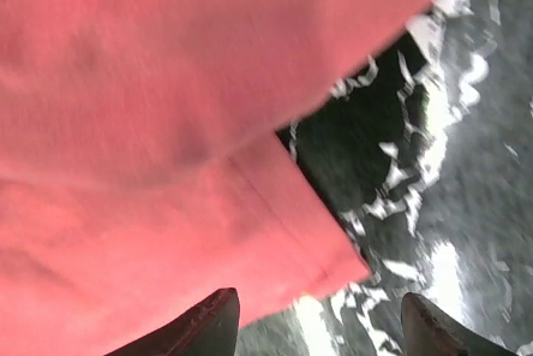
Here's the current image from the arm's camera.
**Moving forward 5 cm along where it's aimed, does the hand stay short of the pink cloth @ (197, 206)?**
no

**Side offset from my fingertips to the pink cloth @ (197, 206)?**
left by 4.0 cm

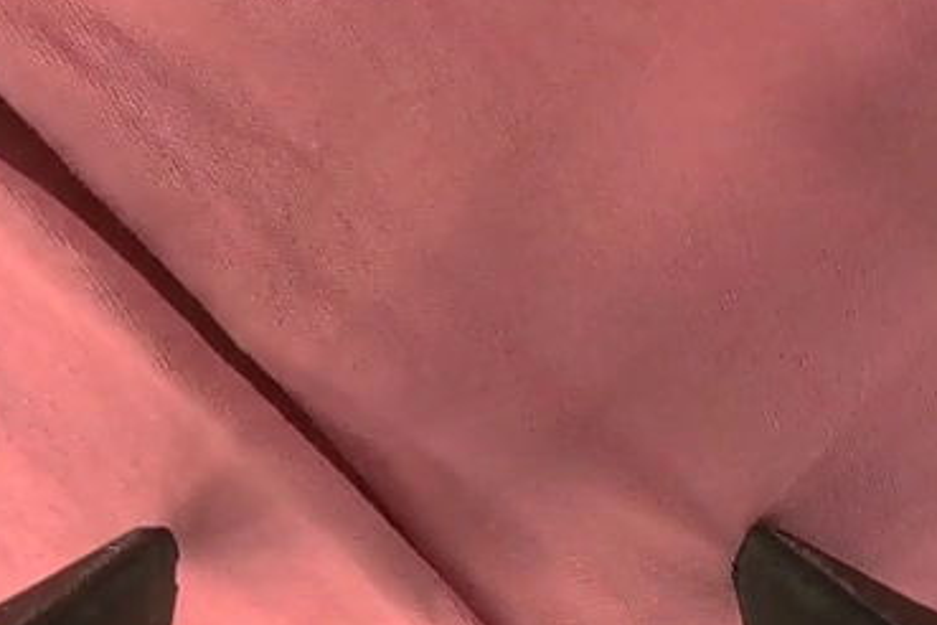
**Moving forward 0.7 cm along where it's aimed, does the hand stay short of the pink cloth @ (445, 207)?**
yes

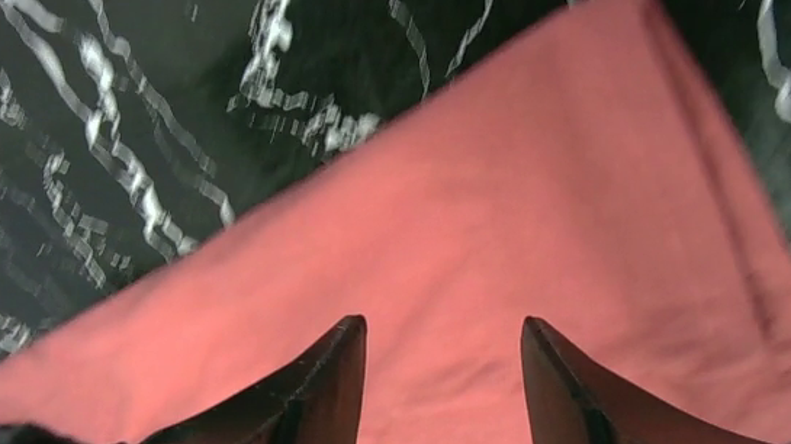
**Moving forward 3 cm along where it's aimed, does the hand stay short of the pink cloth @ (574, 187)?**
yes

